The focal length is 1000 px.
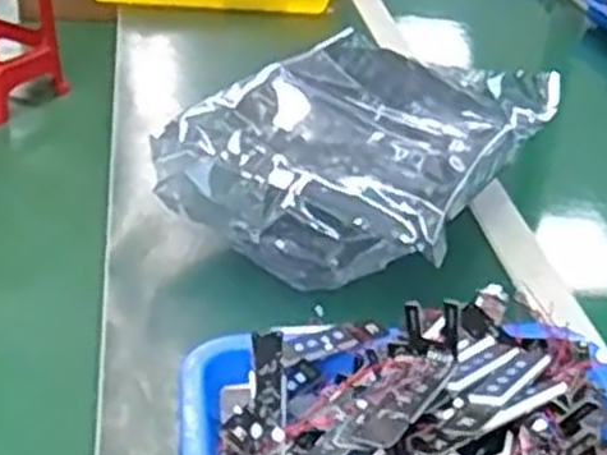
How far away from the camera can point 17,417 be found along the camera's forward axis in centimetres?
165.2

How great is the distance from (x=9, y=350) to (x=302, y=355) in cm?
130.6

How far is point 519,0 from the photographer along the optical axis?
1.716 metres

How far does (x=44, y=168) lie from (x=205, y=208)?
6.702 ft

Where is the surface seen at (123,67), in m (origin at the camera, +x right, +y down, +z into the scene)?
(-0.227, -0.203, 1.292)

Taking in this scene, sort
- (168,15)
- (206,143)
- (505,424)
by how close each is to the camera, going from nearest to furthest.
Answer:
(505,424) → (206,143) → (168,15)

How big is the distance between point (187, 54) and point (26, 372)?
27.78 inches

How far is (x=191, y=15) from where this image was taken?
1.305 metres

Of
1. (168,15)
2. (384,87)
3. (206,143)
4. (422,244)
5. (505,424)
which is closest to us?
(505,424)

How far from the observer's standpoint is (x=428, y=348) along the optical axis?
1.530ft

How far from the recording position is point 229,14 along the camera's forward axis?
4.288ft

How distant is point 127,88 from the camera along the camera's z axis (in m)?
1.336

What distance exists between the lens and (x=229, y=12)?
129.8 centimetres

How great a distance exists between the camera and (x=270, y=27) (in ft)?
4.321

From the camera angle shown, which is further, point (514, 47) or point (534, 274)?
point (514, 47)

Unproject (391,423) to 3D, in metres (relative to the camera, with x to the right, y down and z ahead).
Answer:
(0.037, 0.082, 0.419)

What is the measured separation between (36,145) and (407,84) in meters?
1.983

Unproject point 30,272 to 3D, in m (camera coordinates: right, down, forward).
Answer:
(-0.519, 0.087, 1.953)

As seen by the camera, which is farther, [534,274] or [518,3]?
[518,3]

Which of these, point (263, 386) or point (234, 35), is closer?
point (263, 386)

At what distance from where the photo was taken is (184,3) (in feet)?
4.214

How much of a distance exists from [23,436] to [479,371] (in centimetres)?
129.5

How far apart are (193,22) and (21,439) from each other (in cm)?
73.8
